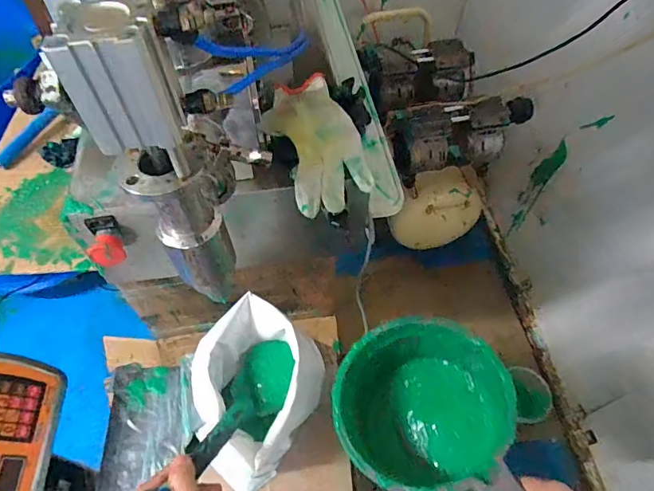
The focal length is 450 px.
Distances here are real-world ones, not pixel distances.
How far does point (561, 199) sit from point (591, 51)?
0.384 meters

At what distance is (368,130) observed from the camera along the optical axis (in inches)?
29.72

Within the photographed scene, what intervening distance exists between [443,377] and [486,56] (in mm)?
1431

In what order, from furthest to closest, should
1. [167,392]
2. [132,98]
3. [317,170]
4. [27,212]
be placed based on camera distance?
[167,392] → [27,212] → [317,170] → [132,98]

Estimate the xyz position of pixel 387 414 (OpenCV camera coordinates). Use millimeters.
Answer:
(76, 215, 570)

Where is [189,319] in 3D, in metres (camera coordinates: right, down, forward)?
(-0.325, 0.174, 1.039)

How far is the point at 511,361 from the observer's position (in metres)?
1.347

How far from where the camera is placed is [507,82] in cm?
106.3

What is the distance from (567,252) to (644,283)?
295mm

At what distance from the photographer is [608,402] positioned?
106.4cm

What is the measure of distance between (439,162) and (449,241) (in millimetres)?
288

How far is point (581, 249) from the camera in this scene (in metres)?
1.200

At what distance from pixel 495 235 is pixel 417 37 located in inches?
26.90

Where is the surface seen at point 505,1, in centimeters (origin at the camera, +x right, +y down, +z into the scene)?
(56.7, -77.6, 145.8)

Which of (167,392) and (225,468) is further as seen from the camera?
(167,392)

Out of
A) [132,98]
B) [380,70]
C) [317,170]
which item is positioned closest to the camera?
[132,98]

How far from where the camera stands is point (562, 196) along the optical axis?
1228mm

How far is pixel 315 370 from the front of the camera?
1.827ft

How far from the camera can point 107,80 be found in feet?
0.602

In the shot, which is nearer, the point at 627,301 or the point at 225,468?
the point at 225,468

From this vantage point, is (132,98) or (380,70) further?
(380,70)

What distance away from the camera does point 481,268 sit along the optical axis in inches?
53.77

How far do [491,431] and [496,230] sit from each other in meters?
1.099
